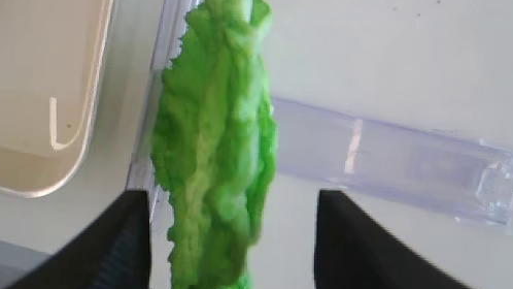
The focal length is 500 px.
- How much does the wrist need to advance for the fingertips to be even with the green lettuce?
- 0.2 in.
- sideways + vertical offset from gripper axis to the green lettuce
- Left 0.2 in, then up 1.0 in.
